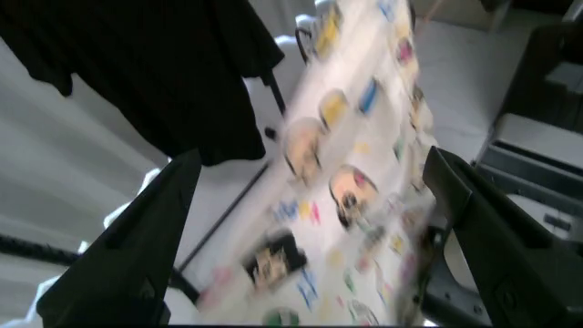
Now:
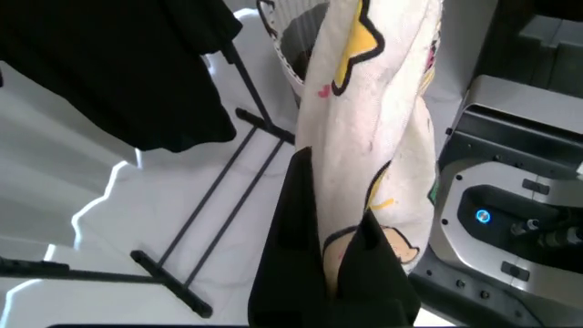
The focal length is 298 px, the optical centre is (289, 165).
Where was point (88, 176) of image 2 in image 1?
[122, 180]
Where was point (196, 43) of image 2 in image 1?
[240, 66]
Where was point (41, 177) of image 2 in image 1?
[82, 177]
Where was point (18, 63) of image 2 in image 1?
[88, 76]
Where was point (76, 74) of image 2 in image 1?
[133, 87]
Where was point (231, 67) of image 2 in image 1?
[267, 89]
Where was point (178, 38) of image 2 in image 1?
[225, 62]
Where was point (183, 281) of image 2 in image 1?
[200, 291]
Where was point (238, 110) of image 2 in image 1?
[267, 130]
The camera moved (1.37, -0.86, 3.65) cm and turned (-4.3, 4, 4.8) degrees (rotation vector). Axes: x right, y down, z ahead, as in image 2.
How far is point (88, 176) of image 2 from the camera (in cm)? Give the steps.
Match in image 1: (122, 180)
Lens distortion: small
Without the rotation = (122, 180) rotated by (4.3, -4, -4.8) degrees = (95, 173)
Parallax in x = 95 − 88 = 7 px, too small to triangulate
Estimated depth ≈ 134.7 cm
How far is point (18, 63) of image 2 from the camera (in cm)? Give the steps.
Match in image 1: (88, 76)
Lens distortion: small
Without the rotation = (88, 76) rotated by (4.3, -4, -4.8) degrees = (42, 65)
Parallax in x = 42 − 18 = 24 px
Pixels from centre = 42 − 289 = -247 px
Depth = (focal length × move right − pixels from centre × move ahead) / parallax = (298 × 1.37 − (-247) × 3.65) / 24 = (408.26 − (-901.55)) / 24 = 1309.81 / 24 = 54.6 cm
